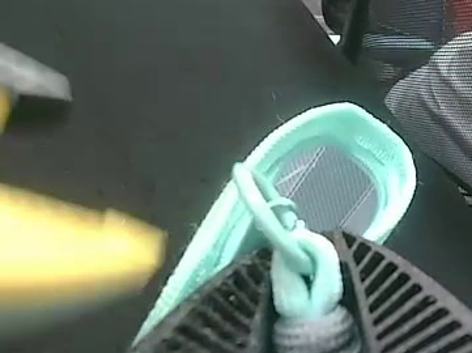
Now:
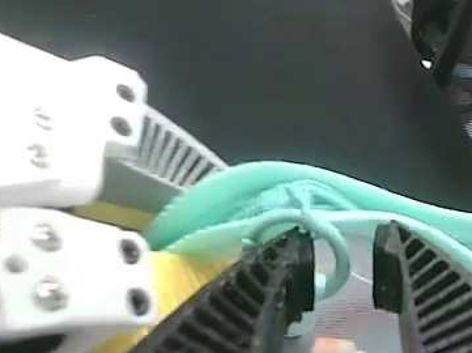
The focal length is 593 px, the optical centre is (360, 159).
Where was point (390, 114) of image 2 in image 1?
[299, 91]
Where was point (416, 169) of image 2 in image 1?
hidden
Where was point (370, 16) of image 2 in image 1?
out of view
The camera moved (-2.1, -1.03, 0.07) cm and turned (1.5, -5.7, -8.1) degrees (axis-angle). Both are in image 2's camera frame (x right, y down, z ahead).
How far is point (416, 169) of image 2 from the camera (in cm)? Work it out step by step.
In image 1: hidden, so can't triangulate
Depth by eye ≈ 52.7 cm
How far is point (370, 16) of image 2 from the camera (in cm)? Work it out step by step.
In image 1: out of view, so can't triangulate
Depth by eye ≈ 66.6 cm
